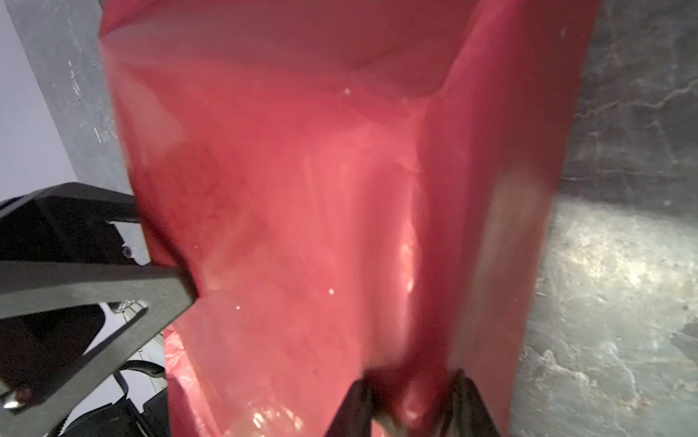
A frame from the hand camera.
- When you look at this picture and think about how far things are from the camera, which would you say is nearer, the point at (101, 434) or the point at (581, 283)?
- Should be the point at (581, 283).
- Compute the norm of the vector from the point at (581, 283) to the point at (101, 434). In centimetres, please.
- It comes to 45.7 cm.
- Next: the point at (205, 410) or the point at (591, 294), which is closer to the camera?
- Closer: the point at (591, 294)
- Can you tell how far the point at (430, 274) is from the camera in centimetres?
- I'd say 7.1 cm.
- How far into the scene is the point at (406, 208), counting from the camera in centimetres?
- It's roughly 6.7 cm from the lens.
